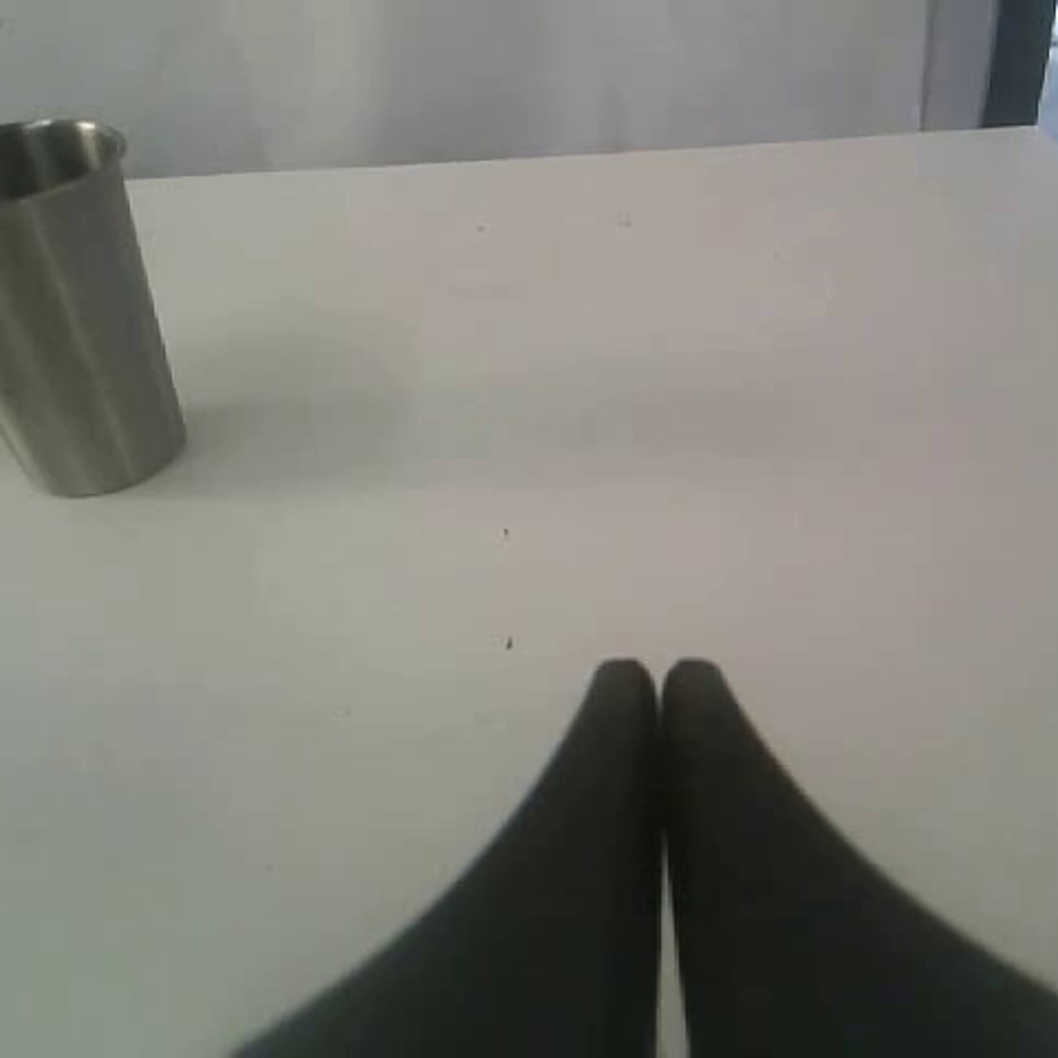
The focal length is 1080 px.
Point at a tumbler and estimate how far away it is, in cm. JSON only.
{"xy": [49, 309], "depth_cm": 38.7}
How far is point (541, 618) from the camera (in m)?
0.369
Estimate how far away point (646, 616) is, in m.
0.368
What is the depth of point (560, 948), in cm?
6.6
